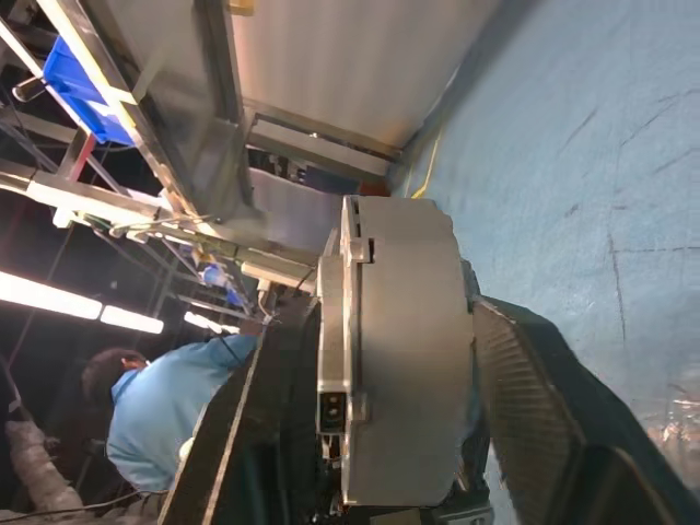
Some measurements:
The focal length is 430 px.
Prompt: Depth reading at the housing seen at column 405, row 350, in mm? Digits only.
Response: 91

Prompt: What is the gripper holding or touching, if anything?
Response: A grey casing

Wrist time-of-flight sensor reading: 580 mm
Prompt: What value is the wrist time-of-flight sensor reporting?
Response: 580 mm

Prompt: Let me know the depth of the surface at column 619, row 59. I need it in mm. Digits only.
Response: 262

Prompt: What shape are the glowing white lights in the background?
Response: Long, thin strips

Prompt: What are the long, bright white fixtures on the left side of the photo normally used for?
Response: They are lights used to illuminate the room.

